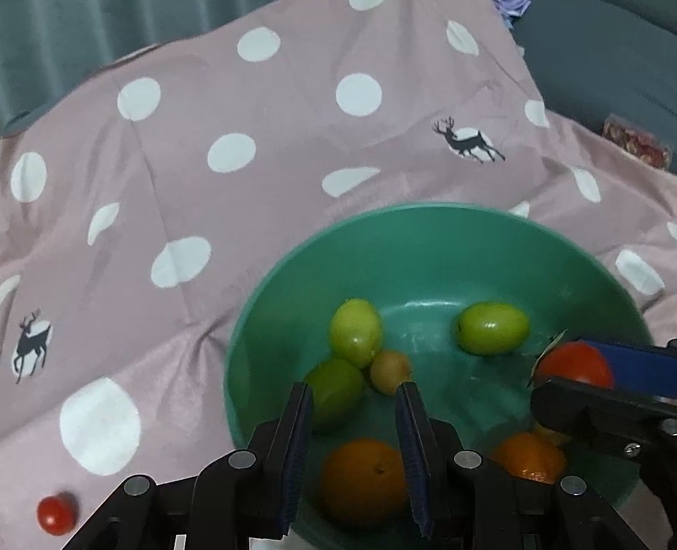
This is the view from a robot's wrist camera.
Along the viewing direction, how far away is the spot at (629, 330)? 137 mm
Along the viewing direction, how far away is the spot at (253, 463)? 73 mm
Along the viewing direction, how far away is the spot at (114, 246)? 359 mm
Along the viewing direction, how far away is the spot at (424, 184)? 370 mm
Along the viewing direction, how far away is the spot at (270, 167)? 435 mm
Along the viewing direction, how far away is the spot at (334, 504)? 135 mm
